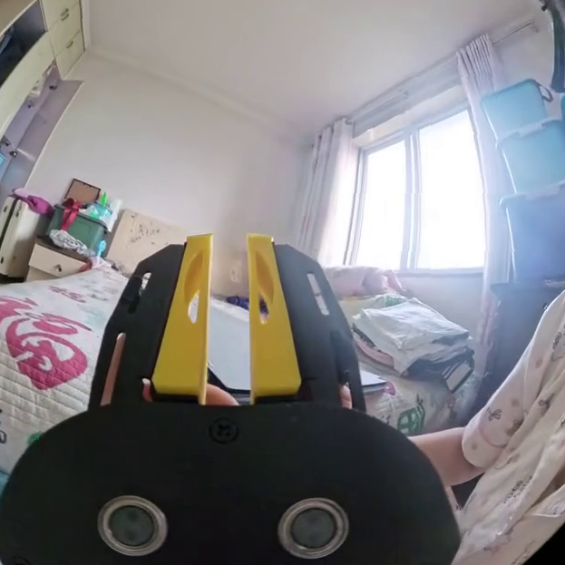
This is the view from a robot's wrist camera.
(1) Depth reading at pixel (230,297)?
Solution: 2.73 m.
(2) I'd like to know how much farther pixel (375,396) is than pixel (341,363) from where the camera is.
Solution: 0.49 m.
(3) Is pixel (400,337) or is pixel (301,141) the farther one from the camera?
Solution: Pixel (301,141).
(4) What's the 3D distance pixel (207,143) to pixel (230,297)?
Solution: 1.92 m.
(5) From the camera, how far is pixel (43,119)?
Solution: 1.55 m.
(6) What's the z-distance of pixel (207,143) from the camera?
Solution: 2.77 m.
(7) How much distance lies between pixel (301,141) and pixel (341,363), point to point?
Solution: 4.12 m.
